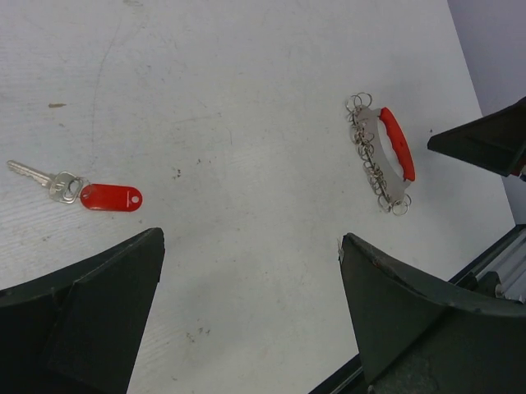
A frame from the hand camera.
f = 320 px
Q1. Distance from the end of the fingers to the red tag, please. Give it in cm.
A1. Approximately 17.9 centimetres.

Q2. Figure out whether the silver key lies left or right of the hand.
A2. Left.

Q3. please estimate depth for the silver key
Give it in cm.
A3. Approximately 26.2 centimetres.

